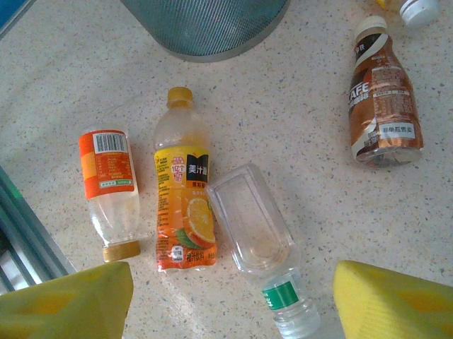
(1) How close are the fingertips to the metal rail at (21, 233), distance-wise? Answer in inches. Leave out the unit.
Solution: 16.8
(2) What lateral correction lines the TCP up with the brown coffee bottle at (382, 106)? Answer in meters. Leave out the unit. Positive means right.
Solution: +0.138
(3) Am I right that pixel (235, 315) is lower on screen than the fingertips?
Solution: Yes.
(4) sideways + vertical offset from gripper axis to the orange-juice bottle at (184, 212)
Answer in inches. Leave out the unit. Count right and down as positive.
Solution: [-1.7, +3.3]
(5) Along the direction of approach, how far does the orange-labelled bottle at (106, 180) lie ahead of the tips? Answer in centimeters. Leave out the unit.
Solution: 20.0
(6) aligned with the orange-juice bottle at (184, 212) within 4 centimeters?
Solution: No.
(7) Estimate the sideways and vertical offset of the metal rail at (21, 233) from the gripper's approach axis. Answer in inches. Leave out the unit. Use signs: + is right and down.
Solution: [-11.7, +7.1]
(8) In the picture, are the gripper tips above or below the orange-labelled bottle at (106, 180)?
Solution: Below.
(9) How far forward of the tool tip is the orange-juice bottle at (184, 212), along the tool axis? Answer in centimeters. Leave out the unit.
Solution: 15.8
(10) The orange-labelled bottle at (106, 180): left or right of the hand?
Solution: left
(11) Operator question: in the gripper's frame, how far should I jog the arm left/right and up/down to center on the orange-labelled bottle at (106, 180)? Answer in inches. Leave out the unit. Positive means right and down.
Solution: [-5.3, +2.8]
